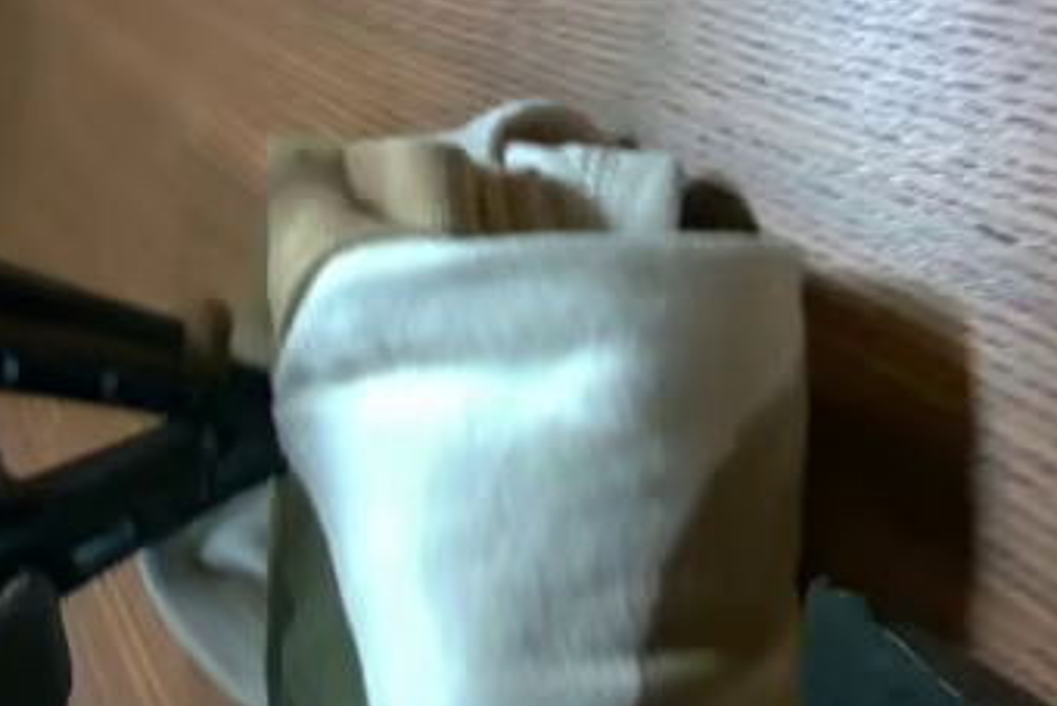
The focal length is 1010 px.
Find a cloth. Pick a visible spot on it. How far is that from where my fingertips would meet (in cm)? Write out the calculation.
Where the fingertips would meet: pixel (454, 628), depth ≈ 9.5 cm
Cloth: pixel (539, 405), depth ≈ 11.9 cm
Forward = object depth - fingertip depth = 11.9 - 9.5 = 2.4 cm
Right of the fingertips ≈ 1.0 cm
Down from the fingertips ≈ -1.7 cm
Total distance = √(forward² + right² + down²) = √(2.4² + 1.0² + (-1.7)²) = 3.1 cm
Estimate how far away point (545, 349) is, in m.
0.120
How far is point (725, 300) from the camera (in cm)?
12.1
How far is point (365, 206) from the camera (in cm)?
15.4
